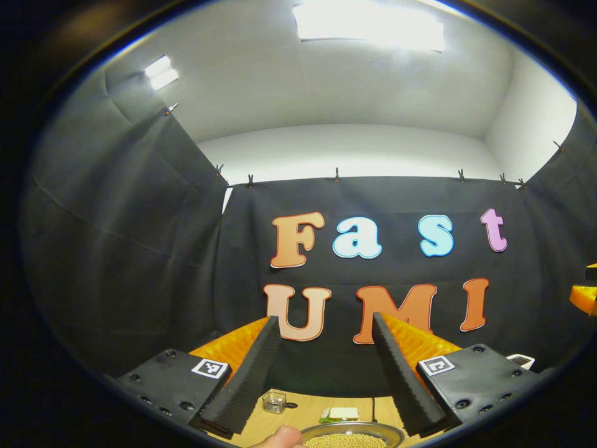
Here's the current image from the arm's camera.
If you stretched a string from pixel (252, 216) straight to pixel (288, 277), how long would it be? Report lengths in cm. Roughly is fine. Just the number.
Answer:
26
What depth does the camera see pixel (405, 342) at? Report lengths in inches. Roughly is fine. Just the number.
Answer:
4
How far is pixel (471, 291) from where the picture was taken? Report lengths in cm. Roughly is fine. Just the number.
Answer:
39
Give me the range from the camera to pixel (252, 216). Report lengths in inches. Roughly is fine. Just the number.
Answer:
26
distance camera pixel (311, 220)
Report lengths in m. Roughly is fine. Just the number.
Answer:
0.62
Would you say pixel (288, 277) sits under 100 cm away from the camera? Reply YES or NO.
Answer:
YES
